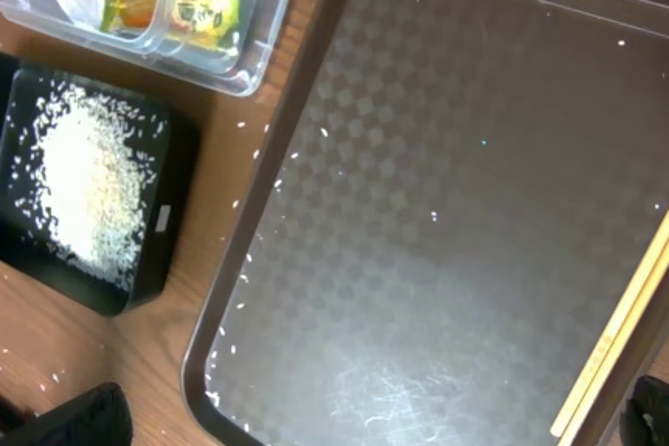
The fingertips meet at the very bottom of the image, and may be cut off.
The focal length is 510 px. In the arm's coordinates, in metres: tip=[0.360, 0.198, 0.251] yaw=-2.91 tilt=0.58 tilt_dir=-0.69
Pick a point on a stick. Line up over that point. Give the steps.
Stick: at (668, 226)
Going straight down, the gripper lands at: (512, 300)
Gap right in the picture ≈ 0.092 m
Gap up in the picture ≈ 0.048 m
Picture right, in the arm's axes = (cos(yaw), sin(yaw)) = (cos(-2.91), sin(-2.91)) = (-0.973, -0.230)
Picture up, in the arm's axes = (-sin(yaw), cos(yaw)) = (0.230, -0.973)
Move = gap right · picture right + gap up · picture up = 0.092 · (-0.973, -0.230) + 0.048 · (0.230, -0.973) = (-0.078, -0.068) m
Goal = tip + move = (0.360, 0.198) + (-0.078, -0.068) = (0.282, 0.130) m
Length of the move = √((-0.078)² + (-0.068)²) = 0.103 m
Lined up already (within 0.02 m)? 0.103 ≥ 0.02, so no
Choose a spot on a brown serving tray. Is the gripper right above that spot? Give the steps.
Brown serving tray: at (508, 92)
Going straight down, the gripper lands at: (512, 300)
Gap right in the picture ≈ -0.001 m
Gap up in the picture ≈ 0.138 m
Picture right, in the arm's axes = (cos(yaw), sin(yaw)) = (cos(-2.91), sin(-2.91)) = (-0.973, -0.230)
Picture up, in the arm's axes = (-sin(yaw), cos(yaw)) = (0.230, -0.973)
Move = gap right · picture right + gap up · picture up = -0.001 · (-0.973, -0.230) + 0.138 · (0.230, -0.973) = (0.033, -0.134) m
Goal = tip + move = (0.360, 0.198) + (0.033, -0.134) = (0.393, 0.064) m
Length of the move = √(0.033² + (-0.134)²) = 0.138 m
Lined up (within 0.02 m)? 0.138 ≥ 0.02, so no
